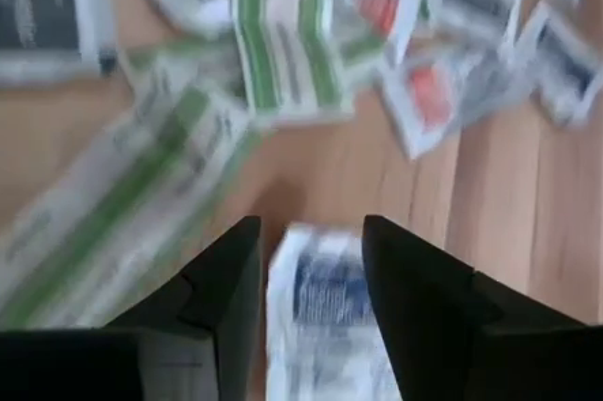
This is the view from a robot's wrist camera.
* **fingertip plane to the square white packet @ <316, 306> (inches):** 0.4
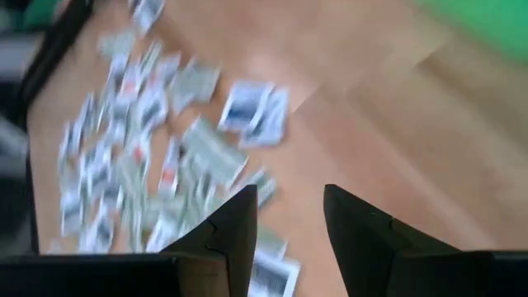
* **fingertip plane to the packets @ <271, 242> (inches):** 3.4
